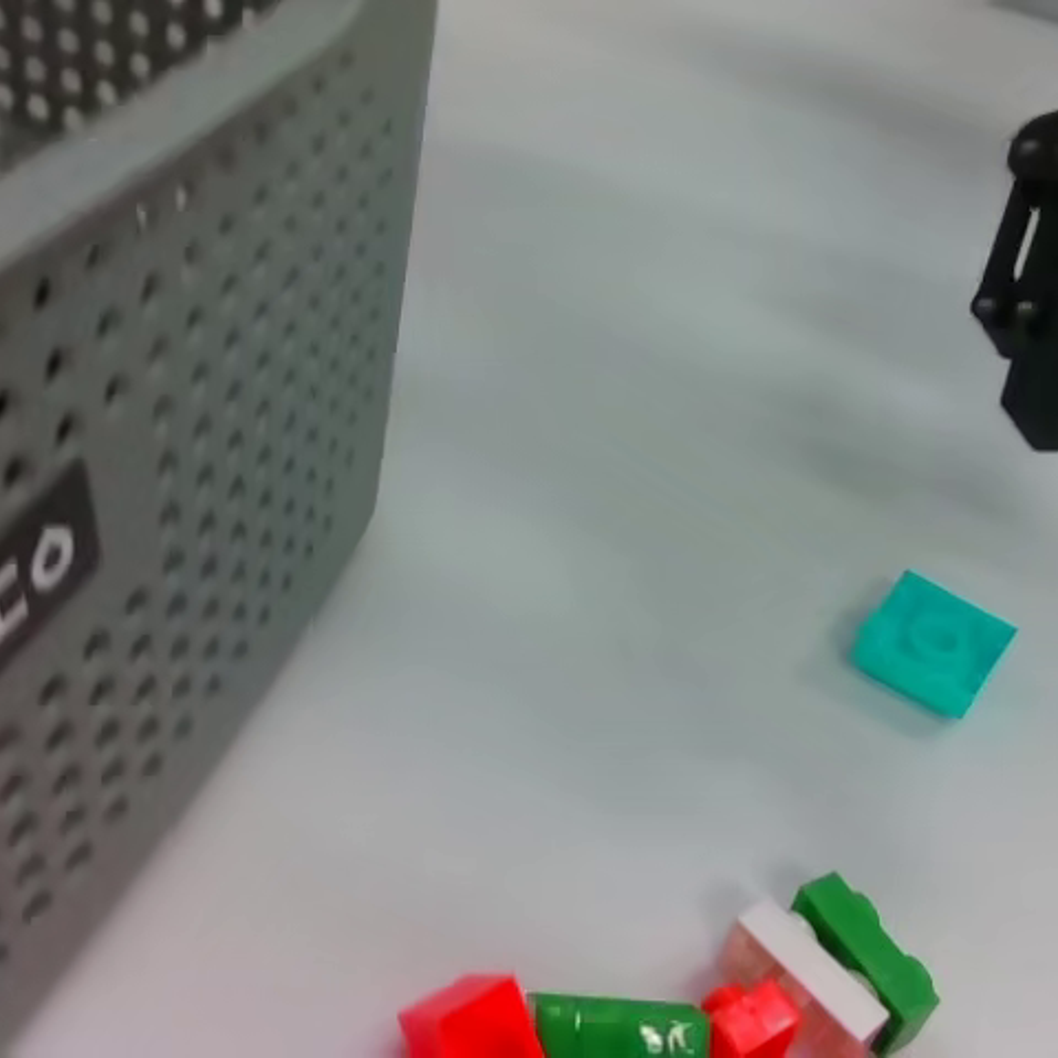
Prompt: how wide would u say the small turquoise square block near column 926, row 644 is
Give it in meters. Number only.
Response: 0.030

